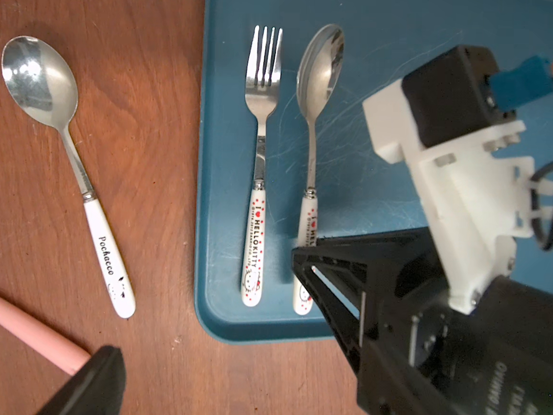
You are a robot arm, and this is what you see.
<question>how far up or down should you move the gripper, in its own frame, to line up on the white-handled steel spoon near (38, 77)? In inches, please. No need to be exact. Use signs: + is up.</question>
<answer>2</answer>
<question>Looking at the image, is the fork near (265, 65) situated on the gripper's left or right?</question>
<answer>right</answer>
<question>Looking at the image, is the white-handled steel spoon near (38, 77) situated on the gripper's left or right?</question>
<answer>left</answer>
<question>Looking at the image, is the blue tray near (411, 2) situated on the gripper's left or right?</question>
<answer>right</answer>
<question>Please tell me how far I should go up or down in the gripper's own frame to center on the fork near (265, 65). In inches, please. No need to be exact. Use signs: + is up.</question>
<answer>2</answer>
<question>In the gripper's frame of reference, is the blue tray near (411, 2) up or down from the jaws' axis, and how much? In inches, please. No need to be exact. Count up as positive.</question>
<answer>3</answer>
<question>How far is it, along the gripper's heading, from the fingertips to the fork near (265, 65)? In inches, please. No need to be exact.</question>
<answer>6</answer>
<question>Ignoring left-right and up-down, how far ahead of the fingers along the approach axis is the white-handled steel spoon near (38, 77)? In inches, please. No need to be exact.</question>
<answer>5</answer>
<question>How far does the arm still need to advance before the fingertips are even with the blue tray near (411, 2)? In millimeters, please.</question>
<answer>196</answer>
